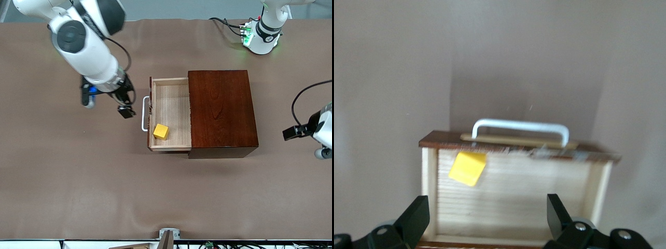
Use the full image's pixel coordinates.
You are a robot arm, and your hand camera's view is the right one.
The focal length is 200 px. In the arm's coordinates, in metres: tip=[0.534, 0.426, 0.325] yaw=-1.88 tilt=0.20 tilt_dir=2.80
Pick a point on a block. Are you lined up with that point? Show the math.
Block: pixel (468, 167)
Where the gripper would land: (495, 108)
Error right in the picture ~ -0.045 m
Error up in the picture ~ -0.065 m
Picture right, in the arm's axes = (cos(yaw), sin(yaw)) = (cos(-1.88), sin(-1.88)) = (-0.304, -0.953)
Picture up, in the arm's axes = (-sin(yaw), cos(yaw)) = (0.953, -0.304)
Move = error right * picture right + error up * picture up = -0.045 * (-0.304, -0.953) + (-0.065) * (0.953, -0.304) = (-0.048, 0.063) m
New position = tip + move = (0.534, 0.426) + (-0.048, 0.063) = (0.486, 0.489) m
Length of the move = sqrt((-0.048)**2 + 0.063**2) = 0.079 m
Lined up (within 0.02 m)? 0.079 >= 0.02, so no
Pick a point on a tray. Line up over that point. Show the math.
Tray: pixel (516, 202)
Where the gripper would land: (495, 108)
Error right in the picture ~ 0.043 m
Error up in the picture ~ -0.180 m
Picture right, in the arm's axes = (cos(yaw), sin(yaw)) = (cos(-1.88), sin(-1.88)) = (-0.304, -0.953)
Picture up, in the arm's axes = (-sin(yaw), cos(yaw)) = (0.953, -0.304)
Move = error right * picture right + error up * picture up = 0.043 * (-0.304, -0.953) + (-0.180) * (0.953, -0.304) = (-0.185, 0.014) m
New position = tip + move = (0.534, 0.426) + (-0.185, 0.014) = (0.349, 0.440) m
Length of the move = sqrt((-0.185)**2 + 0.014**2) = 0.186 m
Lined up before moving (within 0.02 m)? 0.186 >= 0.02, so no
